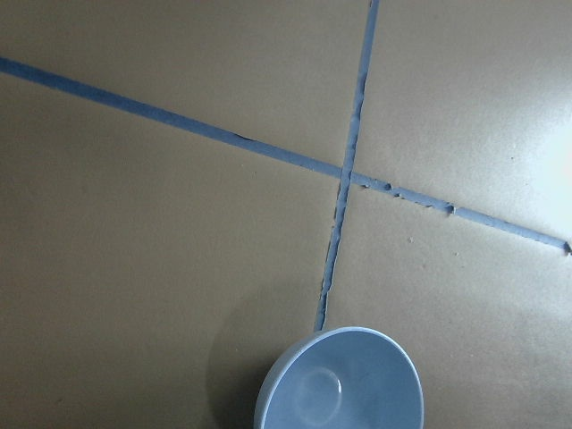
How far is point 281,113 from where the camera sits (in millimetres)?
346

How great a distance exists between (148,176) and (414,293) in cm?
25.7

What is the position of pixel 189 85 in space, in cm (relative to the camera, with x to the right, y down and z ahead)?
(-7.3, -10.0, 31.6)

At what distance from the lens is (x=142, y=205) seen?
0.297 meters

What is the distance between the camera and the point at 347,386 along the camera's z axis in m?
0.339

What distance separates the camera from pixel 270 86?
0.343m

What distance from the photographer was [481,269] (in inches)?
16.75

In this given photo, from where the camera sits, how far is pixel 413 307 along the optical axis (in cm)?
38.8

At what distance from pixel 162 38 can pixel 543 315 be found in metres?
0.473

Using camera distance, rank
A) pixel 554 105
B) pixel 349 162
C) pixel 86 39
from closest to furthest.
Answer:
pixel 86 39, pixel 349 162, pixel 554 105

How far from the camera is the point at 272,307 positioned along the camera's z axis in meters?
0.332

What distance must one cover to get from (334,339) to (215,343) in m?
0.089

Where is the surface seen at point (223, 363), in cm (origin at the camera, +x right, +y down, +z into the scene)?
(-4.7, 11.0, 31.4)

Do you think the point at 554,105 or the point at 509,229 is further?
the point at 554,105

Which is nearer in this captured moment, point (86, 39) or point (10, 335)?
point (10, 335)

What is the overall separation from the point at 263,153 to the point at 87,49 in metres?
0.145

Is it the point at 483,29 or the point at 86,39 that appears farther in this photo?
the point at 483,29

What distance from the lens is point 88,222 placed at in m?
0.283

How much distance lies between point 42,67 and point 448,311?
1.296 ft

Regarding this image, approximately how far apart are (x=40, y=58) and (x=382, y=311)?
0.330 m

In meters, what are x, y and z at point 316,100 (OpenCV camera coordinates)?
(0.026, -0.101, 0.360)

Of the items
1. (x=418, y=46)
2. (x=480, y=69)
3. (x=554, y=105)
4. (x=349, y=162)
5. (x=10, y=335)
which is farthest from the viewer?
(x=554, y=105)

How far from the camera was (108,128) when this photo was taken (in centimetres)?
29.2
